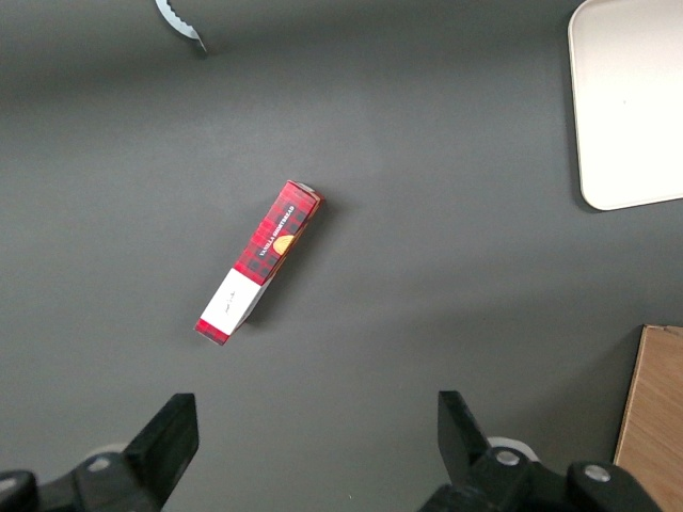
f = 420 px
(1) how far pixel x=655, y=155 from pixel x=637, y=411
[A] 7 inches
[B] 13 inches
[C] 9 inches
Solution: [B]
(2) Camera-to-pixel x=397, y=111 range?
[A] 73 inches
[B] 39 inches
[C] 21 inches
Solution: [C]
(3) From the camera, how far is pixel x=124, y=427?
[A] 15 inches
[B] 10 inches
[C] 24 inches
[D] 37 inches
Solution: [C]
(4) If I'm looking through this camera, how far away is pixel x=377, y=340?
[A] 43 inches
[B] 12 inches
[C] 22 inches
Solution: [C]
